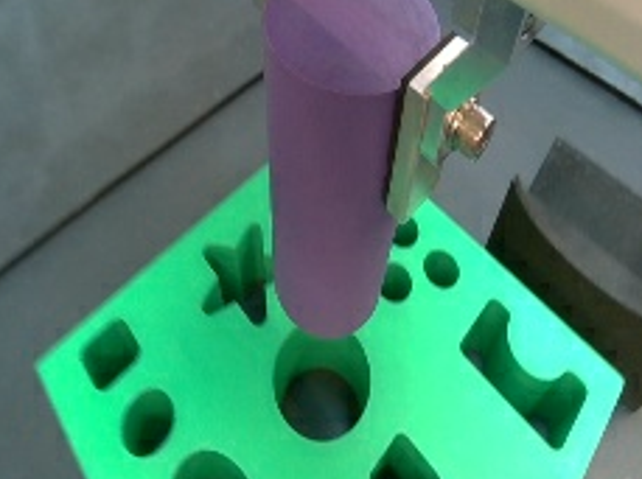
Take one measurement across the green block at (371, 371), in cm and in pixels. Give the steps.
Physical size ≈ 31.8 cm
Opposite edges: (37, 371), (615, 371)
Size in pixels = 615 - 37 = 578 px
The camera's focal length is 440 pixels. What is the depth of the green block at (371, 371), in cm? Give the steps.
Depth = focal length · physical size / size in pixels = 440 · 31.8 / 578 = 24.2 cm
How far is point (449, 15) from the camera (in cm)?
49.6
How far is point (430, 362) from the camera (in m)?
0.243
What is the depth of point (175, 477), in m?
0.215
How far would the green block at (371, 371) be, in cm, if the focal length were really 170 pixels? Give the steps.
Depth = focal length · physical size / size in pixels = 170 · 31.8 / 578 = 9.4 cm
